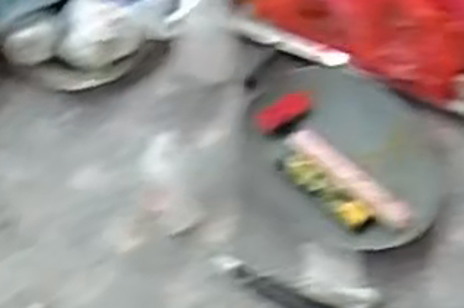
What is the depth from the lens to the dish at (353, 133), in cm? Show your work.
Edge pixels: (243, 168), (445, 168)
Actual span parallel to the image plane ≈ 14.6 cm
Span in pixels = 445 − 243 = 202 px
Focal length ≈ 980 px
Depth = focal length × actual span ÷ span in pixels = 980 × 14.6 ÷ 202 = 70.8 cm
